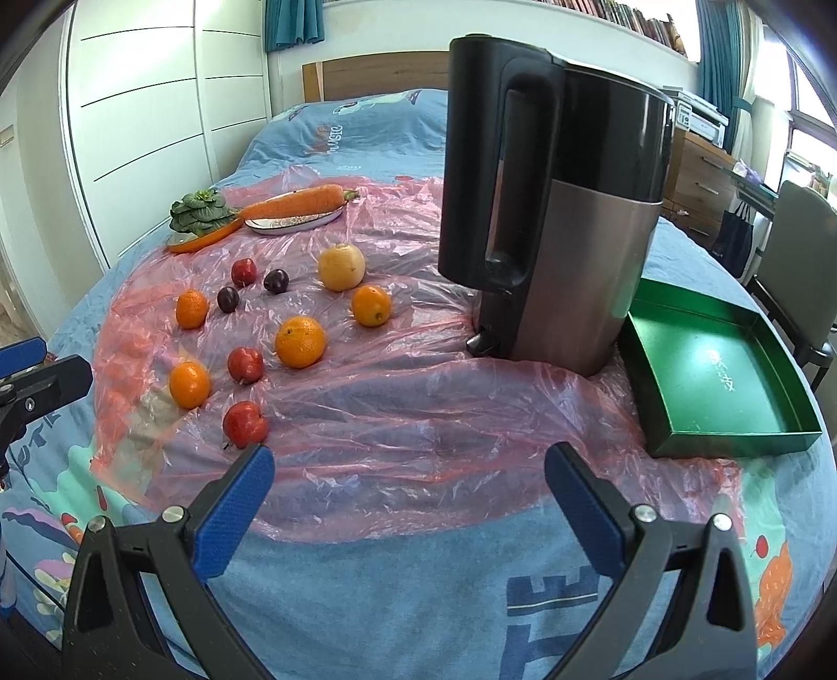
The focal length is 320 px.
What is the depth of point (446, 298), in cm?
31.3
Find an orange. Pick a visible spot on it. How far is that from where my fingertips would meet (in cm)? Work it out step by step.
Where the fingertips would meet: at (411, 439), depth ≈ 12.9 cm
Orange: at (301, 338), depth ≈ 25.2 cm
Ahead = object depth - fingertip depth = 25.2 - 12.9 = 12.3 cm
Right of the fingertips ≈ -8.9 cm
Down from the fingertips ≈ -4.7 cm
Straight-line distance = √(ahead² + right² + down²) = √(12.3² + (-8.9)² + (-4.7)²) = 15.9 cm
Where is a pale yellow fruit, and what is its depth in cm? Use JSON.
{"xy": [341, 265], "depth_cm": 31.6}
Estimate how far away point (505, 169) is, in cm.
17.3
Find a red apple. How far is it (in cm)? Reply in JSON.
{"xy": [245, 426], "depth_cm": 19.6}
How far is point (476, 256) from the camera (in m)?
0.17
